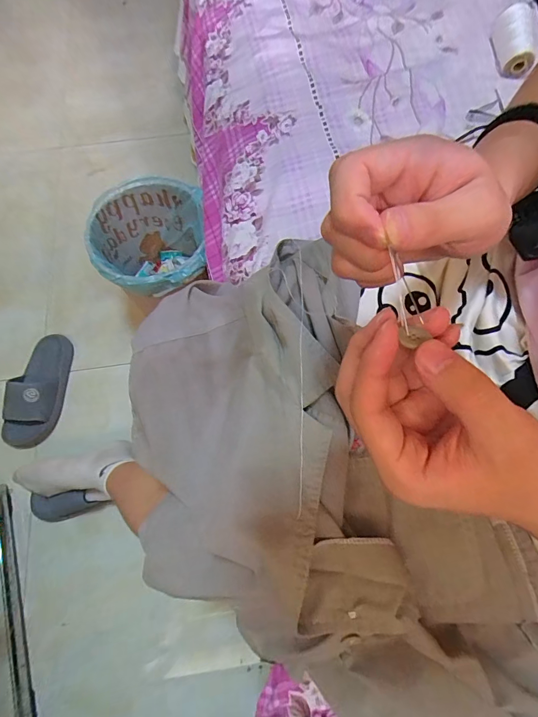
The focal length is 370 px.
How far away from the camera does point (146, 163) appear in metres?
1.220

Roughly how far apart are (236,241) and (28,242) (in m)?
0.806

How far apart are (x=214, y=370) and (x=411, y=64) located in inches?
26.99

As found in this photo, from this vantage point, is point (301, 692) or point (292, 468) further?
point (301, 692)

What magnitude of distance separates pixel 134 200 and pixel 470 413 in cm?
83.5

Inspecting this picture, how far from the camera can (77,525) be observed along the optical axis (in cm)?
79.6

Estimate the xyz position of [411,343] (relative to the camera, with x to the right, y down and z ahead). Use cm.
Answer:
(6.4, -0.7, 16.8)

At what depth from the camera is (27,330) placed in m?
0.960

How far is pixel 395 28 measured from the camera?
0.709 metres

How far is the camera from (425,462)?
0.573 feet

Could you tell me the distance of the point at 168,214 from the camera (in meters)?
0.861

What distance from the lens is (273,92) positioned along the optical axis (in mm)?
629

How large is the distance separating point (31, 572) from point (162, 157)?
1.209 meters

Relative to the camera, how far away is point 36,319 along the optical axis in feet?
3.205

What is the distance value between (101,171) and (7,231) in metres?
0.321

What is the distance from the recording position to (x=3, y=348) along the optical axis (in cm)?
93.1

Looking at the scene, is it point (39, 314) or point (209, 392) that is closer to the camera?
point (209, 392)

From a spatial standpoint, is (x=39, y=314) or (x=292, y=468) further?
(x=39, y=314)

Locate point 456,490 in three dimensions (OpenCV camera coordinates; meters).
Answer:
(0.086, 0.061, 0.171)

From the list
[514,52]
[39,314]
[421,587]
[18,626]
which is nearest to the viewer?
[421,587]

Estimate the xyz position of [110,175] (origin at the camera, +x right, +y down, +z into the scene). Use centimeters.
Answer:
(-49.2, -56.9, 115.8)

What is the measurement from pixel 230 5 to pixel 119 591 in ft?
3.891

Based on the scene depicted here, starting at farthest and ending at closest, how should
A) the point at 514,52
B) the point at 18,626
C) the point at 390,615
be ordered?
1. the point at 18,626
2. the point at 514,52
3. the point at 390,615
